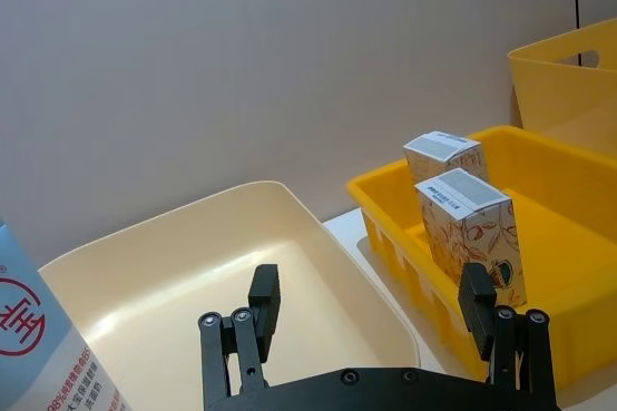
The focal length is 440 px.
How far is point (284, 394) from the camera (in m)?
0.123
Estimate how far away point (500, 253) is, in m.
0.260
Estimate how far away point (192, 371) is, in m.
0.341
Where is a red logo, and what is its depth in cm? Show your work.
Position in the image: (20, 313)
Edge pixels: (22, 284), (22, 354)
Span in pixels = 354 - 284 = 70 px
True span ≈ 3.3 cm
Depth = focal length * true span / span in pixels = 440 * 3.3 / 70 = 20.7 cm
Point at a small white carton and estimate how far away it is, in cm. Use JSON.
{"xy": [469, 216], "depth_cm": 24.5}
